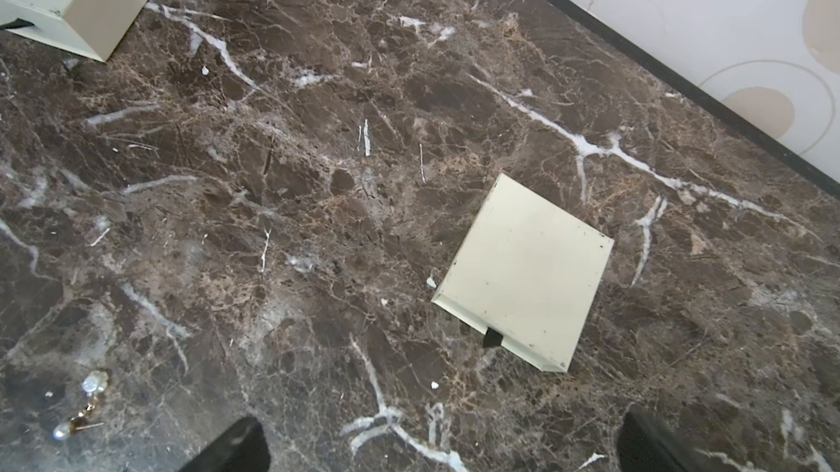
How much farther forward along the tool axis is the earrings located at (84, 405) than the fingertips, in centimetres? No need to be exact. 7
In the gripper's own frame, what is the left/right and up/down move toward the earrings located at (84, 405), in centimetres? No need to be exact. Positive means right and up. (-19, -8)
